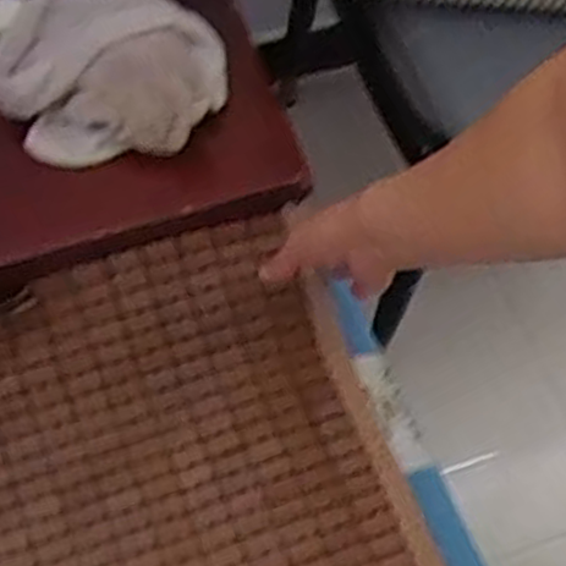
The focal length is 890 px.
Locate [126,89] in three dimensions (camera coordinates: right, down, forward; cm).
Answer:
(-13.0, -16.0, 74.6)

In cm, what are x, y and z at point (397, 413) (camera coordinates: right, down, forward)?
(10.3, 11.7, 79.1)

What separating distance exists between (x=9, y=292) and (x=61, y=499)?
178mm

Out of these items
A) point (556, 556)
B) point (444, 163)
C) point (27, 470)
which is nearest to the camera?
point (444, 163)

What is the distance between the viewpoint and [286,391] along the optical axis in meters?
0.767

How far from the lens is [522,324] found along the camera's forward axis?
123.7 cm

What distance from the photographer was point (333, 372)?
2.558 ft

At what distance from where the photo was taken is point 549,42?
3.090 ft

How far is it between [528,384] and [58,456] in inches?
29.73

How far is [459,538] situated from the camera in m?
0.743

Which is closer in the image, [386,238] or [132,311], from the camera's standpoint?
[386,238]

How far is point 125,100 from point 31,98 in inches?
3.31

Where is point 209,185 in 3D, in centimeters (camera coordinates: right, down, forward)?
(-9.7, -13.0, 118.9)

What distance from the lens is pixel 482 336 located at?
3.999 ft

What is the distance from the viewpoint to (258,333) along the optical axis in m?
0.783

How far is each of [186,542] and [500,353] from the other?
663 millimetres

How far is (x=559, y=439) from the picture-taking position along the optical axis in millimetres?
1293

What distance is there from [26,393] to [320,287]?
269 mm

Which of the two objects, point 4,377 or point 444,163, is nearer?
point 444,163

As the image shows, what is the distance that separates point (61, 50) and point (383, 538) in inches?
19.21

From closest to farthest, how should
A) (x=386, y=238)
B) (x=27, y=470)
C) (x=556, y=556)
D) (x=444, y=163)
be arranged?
(x=444, y=163) < (x=386, y=238) < (x=27, y=470) < (x=556, y=556)

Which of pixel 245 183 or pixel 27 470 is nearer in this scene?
pixel 27 470

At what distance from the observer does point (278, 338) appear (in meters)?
0.783
